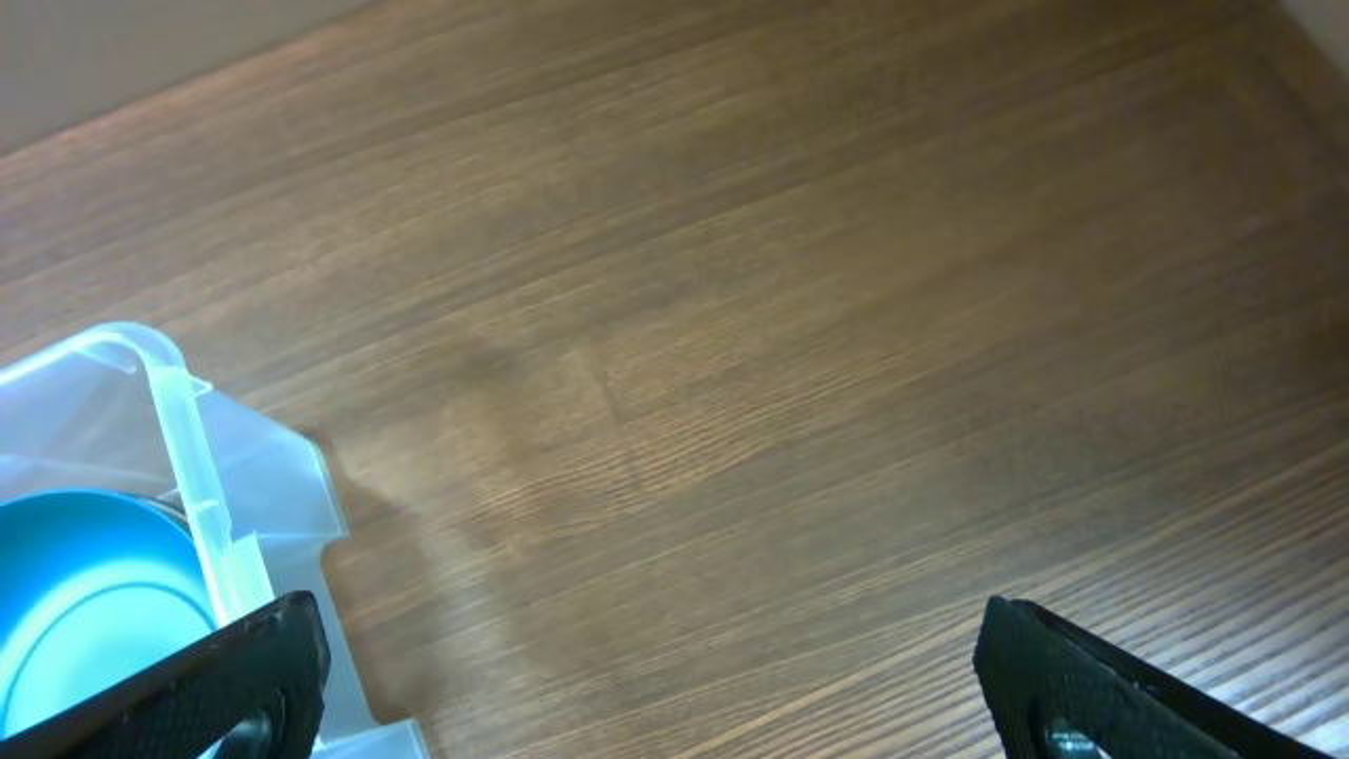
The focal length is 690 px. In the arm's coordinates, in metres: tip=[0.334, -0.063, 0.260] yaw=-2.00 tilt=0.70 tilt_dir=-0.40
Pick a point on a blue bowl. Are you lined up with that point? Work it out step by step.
Blue bowl: pixel (106, 599)
Spot straight below the gripper: (683, 584)
Error right in the picture: about -0.307 m
Error up in the picture: about -0.013 m
Picture right, in the arm's axes = (cos(yaw), sin(yaw)) = (cos(-2.00), sin(-2.00)) = (-0.416, -0.909)
Picture up, in the arm's axes = (-sin(yaw), cos(yaw)) = (0.909, -0.416)
Move = error right * picture right + error up * picture up = -0.307 * (-0.416, -0.909) + (-0.013) * (0.909, -0.416) = (0.116, 0.284) m
New position = tip + move = (0.334, -0.063) + (0.116, 0.284) = (0.450, 0.221) m
Length of the move = sqrt(0.116^2 + 0.284^2) = 0.307 m
Lined up (within 0.02 m)? 0.307 >= 0.02, so no
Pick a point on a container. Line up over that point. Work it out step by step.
Container: pixel (119, 424)
Spot straight below the gripper: (683, 584)
Error right in the picture: about -0.260 m
Error up in the picture: about 0.068 m
Picture right, in the arm's axes = (cos(yaw), sin(yaw)) = (cos(-2.00), sin(-2.00)) = (-0.416, -0.909)
Picture up, in the arm's axes = (-sin(yaw), cos(yaw)) = (0.909, -0.416)
Move = error right * picture right + error up * picture up = -0.260 * (-0.416, -0.909) + 0.068 * (0.909, -0.416) = (0.170, 0.208) m
New position = tip + move = (0.334, -0.063) + (0.170, 0.208) = (0.504, 0.145) m
Length of the move = sqrt(0.170^2 + 0.208^2) = 0.269 m
Lined up to begin with (within 0.02 m)? 0.269 >= 0.02, so no
